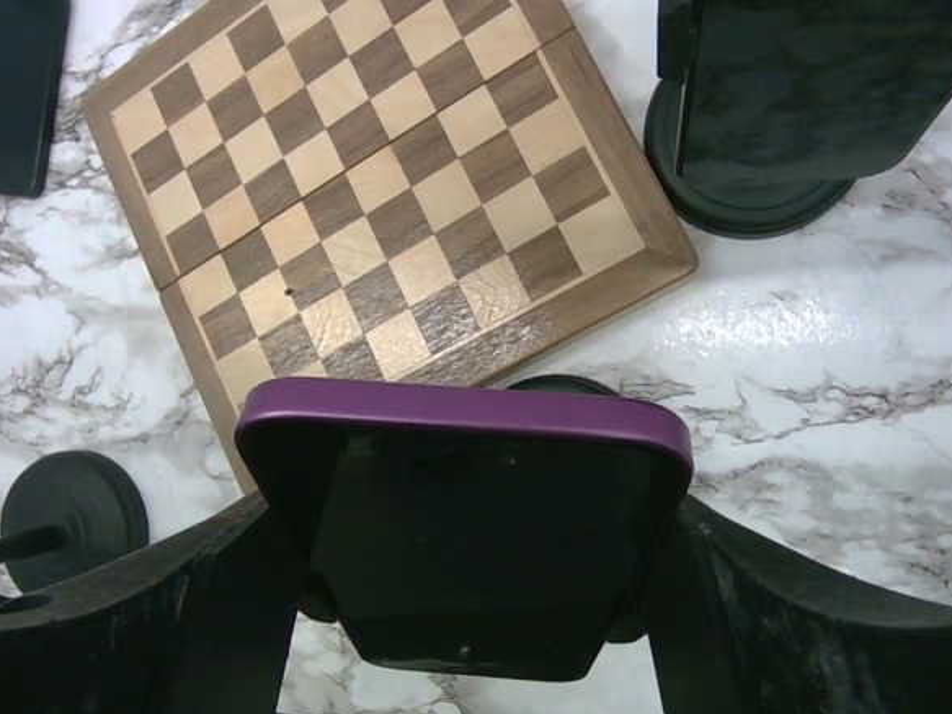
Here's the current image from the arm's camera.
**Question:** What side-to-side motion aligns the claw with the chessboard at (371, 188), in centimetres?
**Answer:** About 6.3cm left.

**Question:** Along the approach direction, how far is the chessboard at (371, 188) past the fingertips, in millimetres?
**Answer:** The chessboard at (371, 188) is 241mm ahead.

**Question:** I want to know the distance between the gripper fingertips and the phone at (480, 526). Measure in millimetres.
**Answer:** It's 34mm.

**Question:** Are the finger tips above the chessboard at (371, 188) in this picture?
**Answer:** No.

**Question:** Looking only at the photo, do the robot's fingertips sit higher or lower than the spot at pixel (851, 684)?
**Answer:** The robot's fingertips are higher in the photo.

